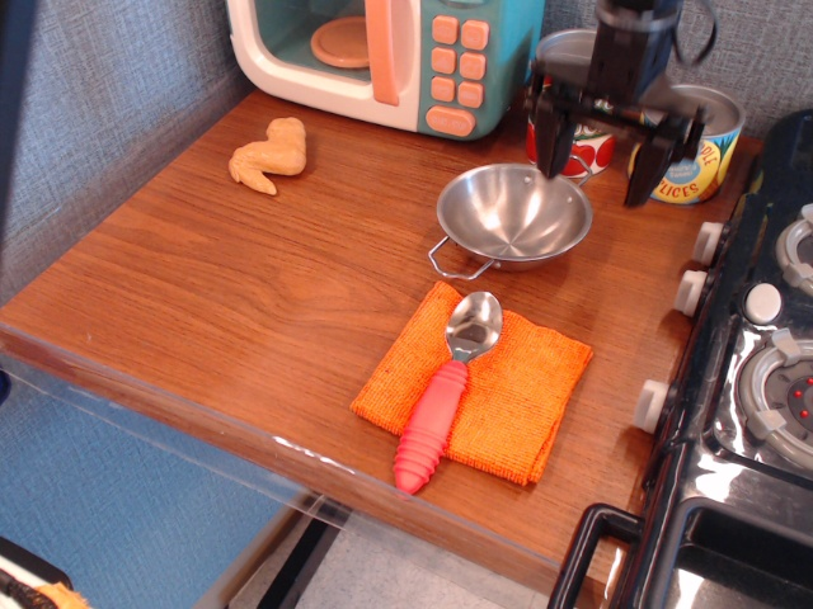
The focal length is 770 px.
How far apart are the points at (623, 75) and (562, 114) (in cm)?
4.5
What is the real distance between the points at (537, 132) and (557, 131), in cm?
1.3
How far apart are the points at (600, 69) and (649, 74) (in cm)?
2.7
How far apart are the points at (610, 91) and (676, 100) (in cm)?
3.5
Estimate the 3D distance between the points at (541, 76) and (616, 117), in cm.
4.8
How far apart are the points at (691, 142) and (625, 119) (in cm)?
3.9
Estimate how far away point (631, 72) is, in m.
0.398
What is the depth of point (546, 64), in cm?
43.8
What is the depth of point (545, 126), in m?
0.445
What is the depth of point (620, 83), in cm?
40.5
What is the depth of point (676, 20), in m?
0.409
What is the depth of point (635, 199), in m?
0.440
